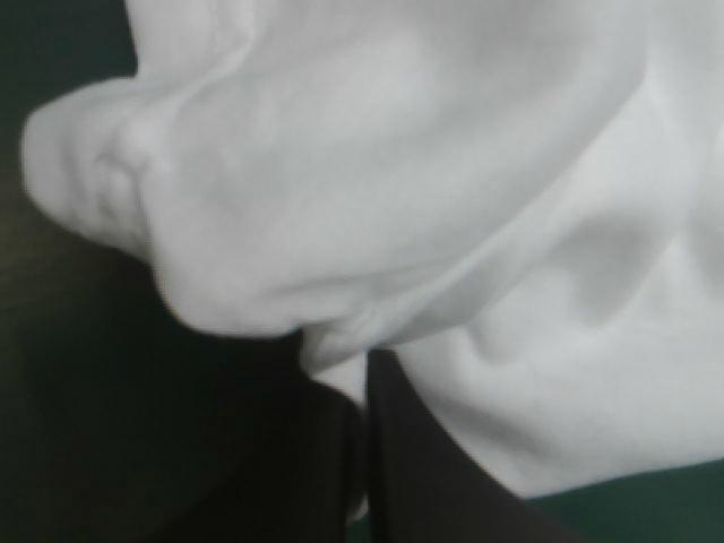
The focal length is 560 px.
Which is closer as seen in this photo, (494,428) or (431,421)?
(431,421)

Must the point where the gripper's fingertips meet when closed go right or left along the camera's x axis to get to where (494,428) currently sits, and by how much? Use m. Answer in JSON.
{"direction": "right", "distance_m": 0.028}

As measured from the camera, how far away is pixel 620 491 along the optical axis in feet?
0.454

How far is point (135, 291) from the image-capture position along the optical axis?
0.106 m

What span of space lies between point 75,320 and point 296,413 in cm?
4.7

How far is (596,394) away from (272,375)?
70 millimetres

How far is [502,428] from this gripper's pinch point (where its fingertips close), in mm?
31

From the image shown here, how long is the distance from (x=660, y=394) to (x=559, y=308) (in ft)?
0.102

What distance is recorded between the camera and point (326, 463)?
7.6 centimetres

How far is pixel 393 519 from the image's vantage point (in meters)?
0.062

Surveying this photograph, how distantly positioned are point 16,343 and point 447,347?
0.270 feet

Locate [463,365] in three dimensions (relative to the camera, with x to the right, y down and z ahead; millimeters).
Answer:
(22, 26, 117)

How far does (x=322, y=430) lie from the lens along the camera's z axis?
0.084m

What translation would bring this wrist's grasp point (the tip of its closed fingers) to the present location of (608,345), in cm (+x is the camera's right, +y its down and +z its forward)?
(5.4, -0.9, 0.5)

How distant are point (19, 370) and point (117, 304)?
0.069 feet

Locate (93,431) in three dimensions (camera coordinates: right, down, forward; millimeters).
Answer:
(-51, 37, 110)

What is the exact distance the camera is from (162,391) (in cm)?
11.1

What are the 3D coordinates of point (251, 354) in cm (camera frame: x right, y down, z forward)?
(-2.1, 2.3, 11.3)

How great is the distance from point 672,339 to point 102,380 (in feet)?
0.398

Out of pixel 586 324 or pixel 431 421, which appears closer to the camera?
pixel 431 421

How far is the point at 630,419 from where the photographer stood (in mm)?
124

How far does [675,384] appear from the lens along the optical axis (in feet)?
0.415

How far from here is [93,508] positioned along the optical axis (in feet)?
0.372
